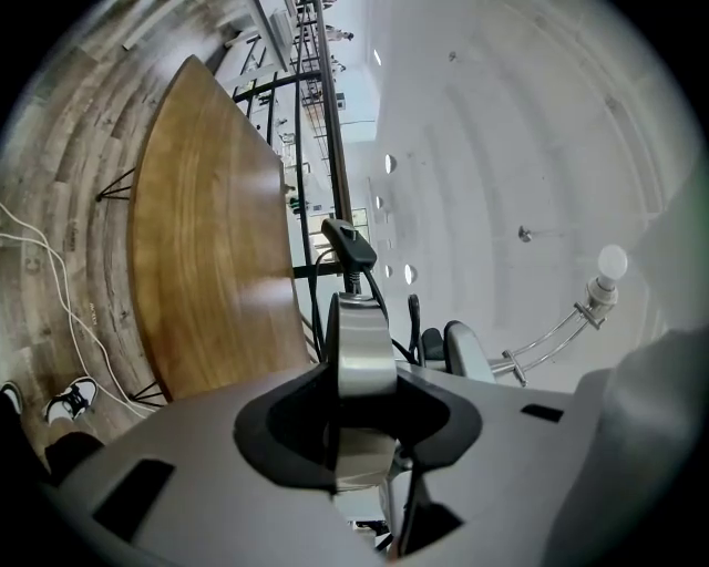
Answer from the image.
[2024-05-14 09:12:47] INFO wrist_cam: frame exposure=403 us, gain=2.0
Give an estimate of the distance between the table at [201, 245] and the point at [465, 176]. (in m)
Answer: ~4.49 m
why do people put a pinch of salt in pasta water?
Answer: It seasons the pasta from the inside as it cooks.
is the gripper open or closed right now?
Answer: it looks closed
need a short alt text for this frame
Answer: Sideways fisheye view from a gripper beside a wooden table and a black railing in a white-ceilinged room.
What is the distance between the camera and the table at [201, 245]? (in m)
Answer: ~0.24 m
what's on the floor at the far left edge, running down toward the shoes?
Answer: a white cable
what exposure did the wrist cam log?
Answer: 403 us
